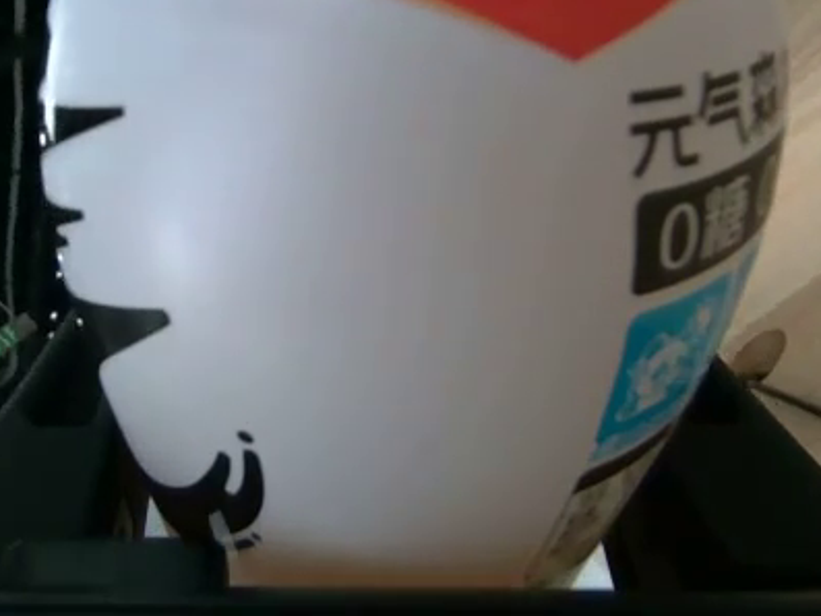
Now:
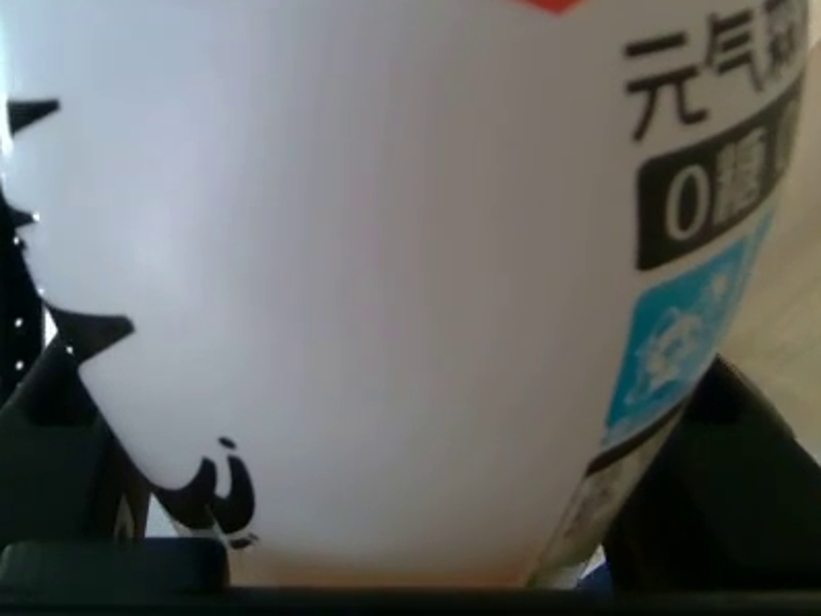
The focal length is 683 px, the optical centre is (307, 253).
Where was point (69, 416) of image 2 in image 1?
on the gripper
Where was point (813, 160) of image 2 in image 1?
out of view
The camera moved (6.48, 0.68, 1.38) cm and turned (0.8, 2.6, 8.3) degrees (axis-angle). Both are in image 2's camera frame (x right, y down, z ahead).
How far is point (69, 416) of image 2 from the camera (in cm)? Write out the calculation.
Match in image 1: it moves with the camera, so can't triangulate
Estimated depth ≈ 8.3 cm
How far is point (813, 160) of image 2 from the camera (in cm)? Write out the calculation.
Match in image 1: out of view, so can't triangulate
Estimated depth ≈ 30.4 cm
